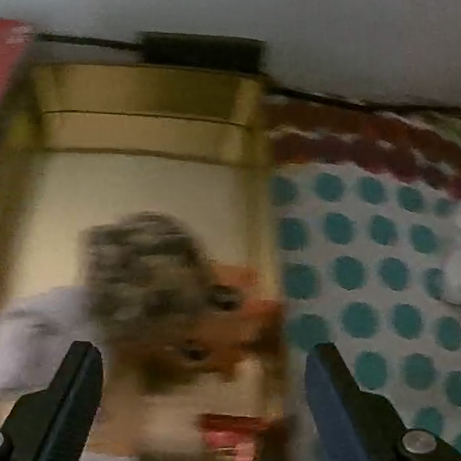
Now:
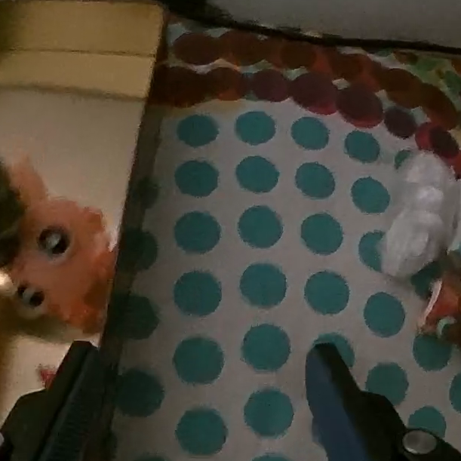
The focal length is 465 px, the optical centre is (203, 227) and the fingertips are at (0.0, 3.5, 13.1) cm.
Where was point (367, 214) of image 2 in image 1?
[424, 255]
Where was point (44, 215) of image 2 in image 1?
[208, 276]
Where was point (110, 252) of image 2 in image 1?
[270, 304]
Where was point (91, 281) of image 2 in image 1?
[258, 333]
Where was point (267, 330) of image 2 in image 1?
[368, 356]
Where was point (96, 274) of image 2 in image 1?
[263, 325]
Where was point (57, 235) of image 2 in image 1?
[226, 292]
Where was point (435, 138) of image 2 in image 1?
out of view
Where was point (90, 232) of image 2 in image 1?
[249, 288]
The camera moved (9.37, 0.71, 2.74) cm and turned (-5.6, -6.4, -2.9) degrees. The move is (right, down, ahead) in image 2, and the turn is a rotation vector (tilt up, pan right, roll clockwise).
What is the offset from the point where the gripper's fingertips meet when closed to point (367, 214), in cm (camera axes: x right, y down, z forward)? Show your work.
Match in image 1: (424, 255)
Lens distortion: too large to triangulate
Depth by eye ≈ 25.6 cm
Right of the camera ≈ 9.5 cm
Down from the camera ≈ -0.7 cm
From the fingertips = (right, down, depth) - fingertips = (9.5, -0.7, 25.6) - (0.0, 3.5, 13.1) = (9.5, -4.2, 12.5) cm
Between the fingers? no
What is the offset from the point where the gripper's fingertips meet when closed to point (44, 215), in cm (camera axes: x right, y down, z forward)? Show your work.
Match in image 1: (208, 276)
Lens distortion: small
Without the rotation = (208, 276) rotated by (5.6, 6.4, 2.9) degrees = (259, 232)
Disparity in x = 259 - 44 = 215 px
Pixels from centre = 259 - 203 = 56 px
Depth = (focal length * move right - pixels from centre * move ahead) / disparity = (465 * 9.37 - 56 * 2.74) / 215 = (4357.05 - 153.44) / 215 = 4203.61 / 215 = 19.6 cm
Right of the camera ≈ -7.0 cm
Down from the camera ≈ -0.5 cm
From the fingertips = (right, down, depth) - fingertips = (-7.0, -0.5, 19.6) - (0.0, 3.5, 13.1) = (-7.0, -4.0, 6.5) cm
Between the fingers? no
